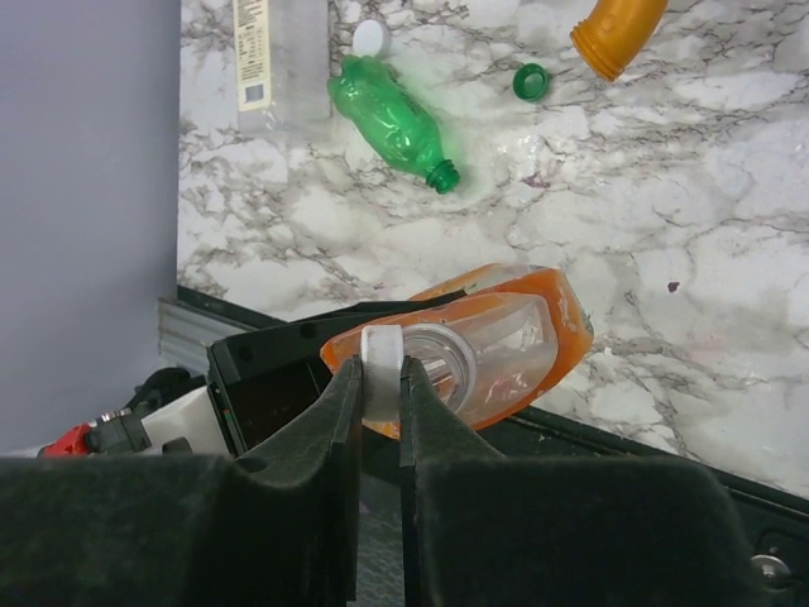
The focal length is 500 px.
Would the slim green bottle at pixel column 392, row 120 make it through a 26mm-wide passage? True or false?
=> false
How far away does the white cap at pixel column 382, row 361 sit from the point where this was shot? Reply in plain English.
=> Approximately 147mm.
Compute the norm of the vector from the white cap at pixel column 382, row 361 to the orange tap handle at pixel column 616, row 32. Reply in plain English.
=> ~114mm
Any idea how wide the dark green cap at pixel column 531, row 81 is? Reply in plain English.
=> Somewhere near 33mm.
